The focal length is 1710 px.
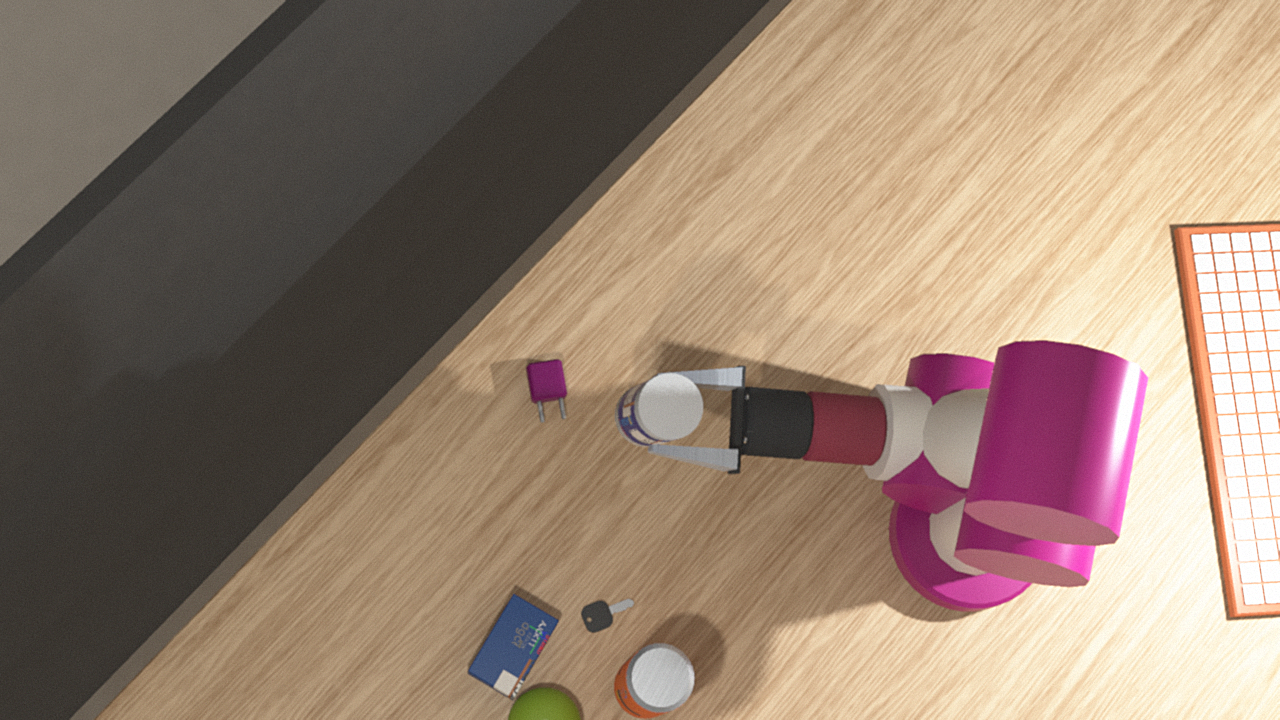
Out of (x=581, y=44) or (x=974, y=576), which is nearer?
(x=974, y=576)

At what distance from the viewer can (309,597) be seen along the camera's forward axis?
144.7 cm

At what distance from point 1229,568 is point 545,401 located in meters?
0.62

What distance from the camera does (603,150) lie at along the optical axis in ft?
7.65

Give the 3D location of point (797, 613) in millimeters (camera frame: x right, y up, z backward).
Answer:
(136, -219, -1481)

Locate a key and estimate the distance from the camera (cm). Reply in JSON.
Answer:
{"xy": [602, 614], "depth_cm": 146.2}

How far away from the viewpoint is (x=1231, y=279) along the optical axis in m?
1.57

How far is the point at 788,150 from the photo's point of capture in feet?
5.19

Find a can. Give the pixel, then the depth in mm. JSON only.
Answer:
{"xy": [654, 681], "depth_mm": 1323}

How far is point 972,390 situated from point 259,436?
0.91 metres

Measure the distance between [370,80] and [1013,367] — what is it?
580mm

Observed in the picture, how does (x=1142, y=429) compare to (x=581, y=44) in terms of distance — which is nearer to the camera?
(x=1142, y=429)

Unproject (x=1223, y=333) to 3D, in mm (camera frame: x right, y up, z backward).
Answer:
(532, 24, -1564)

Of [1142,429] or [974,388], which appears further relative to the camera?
[1142,429]

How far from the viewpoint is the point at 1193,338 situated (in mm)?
1564

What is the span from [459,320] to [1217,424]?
1128 millimetres

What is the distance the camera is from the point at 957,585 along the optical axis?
4.803 feet

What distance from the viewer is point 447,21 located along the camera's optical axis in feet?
4.73

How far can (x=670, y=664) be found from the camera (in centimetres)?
132.7
